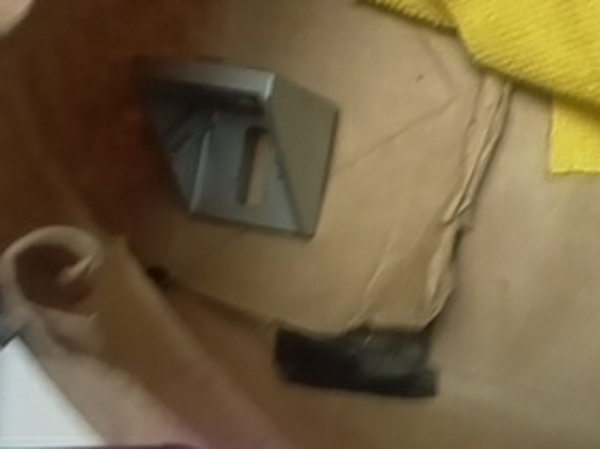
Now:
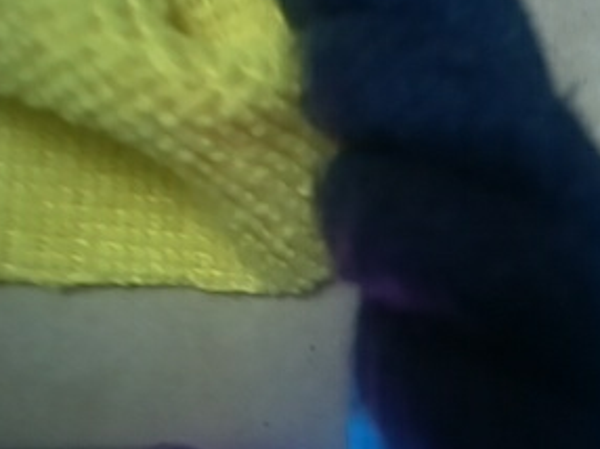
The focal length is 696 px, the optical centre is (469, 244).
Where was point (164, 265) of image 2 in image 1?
out of view
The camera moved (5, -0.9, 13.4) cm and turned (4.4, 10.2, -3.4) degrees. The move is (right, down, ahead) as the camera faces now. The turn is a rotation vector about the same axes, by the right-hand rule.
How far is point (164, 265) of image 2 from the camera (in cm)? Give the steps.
Match in image 1: out of view, so can't triangulate
Estimated depth: about 8.0 cm
